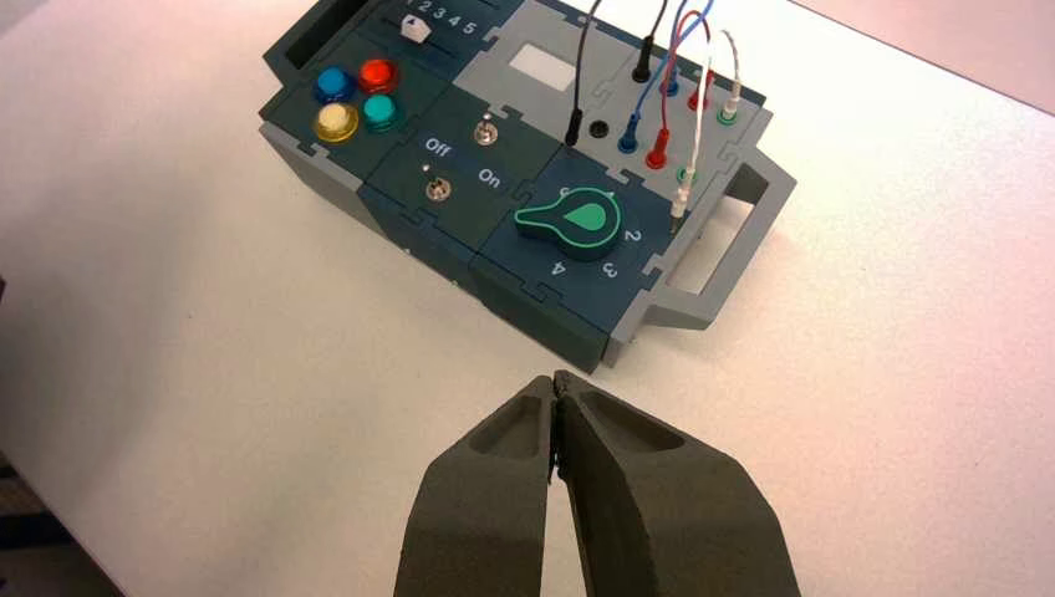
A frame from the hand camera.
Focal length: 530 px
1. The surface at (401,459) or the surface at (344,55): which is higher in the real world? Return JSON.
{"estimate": "surface at (344,55)"}
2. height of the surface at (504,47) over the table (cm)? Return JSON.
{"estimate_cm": 8.4}
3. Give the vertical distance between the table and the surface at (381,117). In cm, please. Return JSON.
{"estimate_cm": 9.4}
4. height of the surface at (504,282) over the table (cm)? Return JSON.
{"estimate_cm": 8.5}
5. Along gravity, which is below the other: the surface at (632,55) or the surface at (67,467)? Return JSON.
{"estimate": "surface at (67,467)"}
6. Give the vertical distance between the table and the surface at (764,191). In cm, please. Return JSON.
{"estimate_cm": 8.0}
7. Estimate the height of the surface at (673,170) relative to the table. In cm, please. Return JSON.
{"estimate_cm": 8.5}
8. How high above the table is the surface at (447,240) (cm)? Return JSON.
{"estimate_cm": 8.5}
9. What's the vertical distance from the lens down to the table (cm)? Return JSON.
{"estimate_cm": 39.5}
